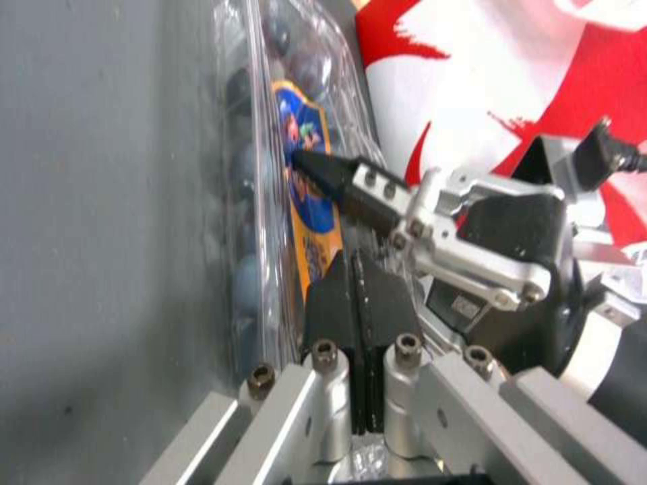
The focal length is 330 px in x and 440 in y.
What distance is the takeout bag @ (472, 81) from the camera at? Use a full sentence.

The takeout bag @ (472, 81) appears at a camera distance of 27.2 centimeters.

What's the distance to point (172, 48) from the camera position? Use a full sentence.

The estimated depth of point (172, 48) from the camera is 14.5 centimeters.

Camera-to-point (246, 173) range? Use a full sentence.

Point (246, 173) is at a depth of 14.2 centimeters.

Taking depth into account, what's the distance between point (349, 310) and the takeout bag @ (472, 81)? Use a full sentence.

The actual distance between point (349, 310) and the takeout bag @ (472, 81) is close to 23.6 centimeters.

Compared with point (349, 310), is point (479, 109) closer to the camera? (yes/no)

No.

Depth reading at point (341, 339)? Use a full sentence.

In this image, the depth of point (341, 339) is roughly 9.8 centimeters.

